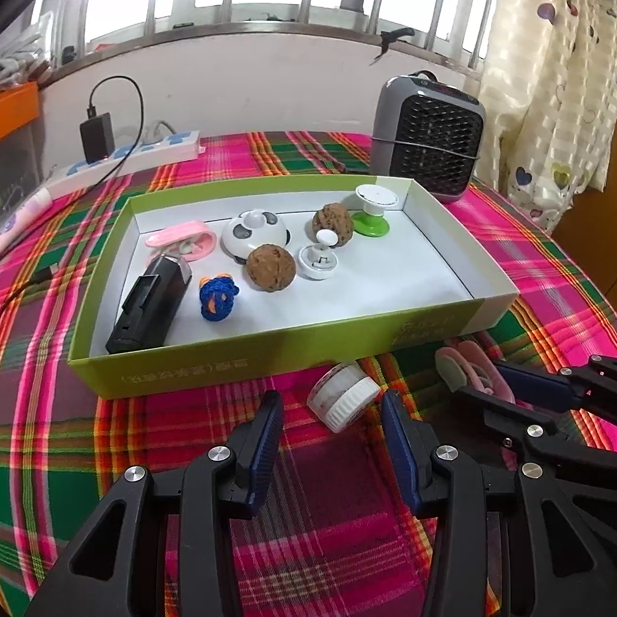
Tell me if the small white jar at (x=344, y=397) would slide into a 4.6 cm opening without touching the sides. yep
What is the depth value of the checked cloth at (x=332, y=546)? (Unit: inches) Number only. 3.5
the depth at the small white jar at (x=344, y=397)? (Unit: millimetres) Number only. 107
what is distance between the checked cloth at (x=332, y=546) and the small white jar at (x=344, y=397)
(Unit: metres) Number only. 0.062
